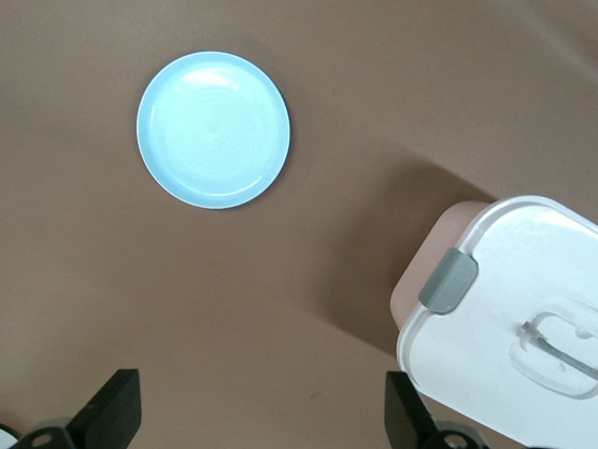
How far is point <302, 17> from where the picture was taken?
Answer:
Somewhere near 50.2 cm.
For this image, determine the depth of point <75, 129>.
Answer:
I'd estimate 51.5 cm.
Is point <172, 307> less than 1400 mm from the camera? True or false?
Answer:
True.
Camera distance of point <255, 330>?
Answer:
That's 58.1 cm.
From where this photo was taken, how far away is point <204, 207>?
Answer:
About 52.9 cm.
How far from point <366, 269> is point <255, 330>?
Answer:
Looks like 17.6 cm.
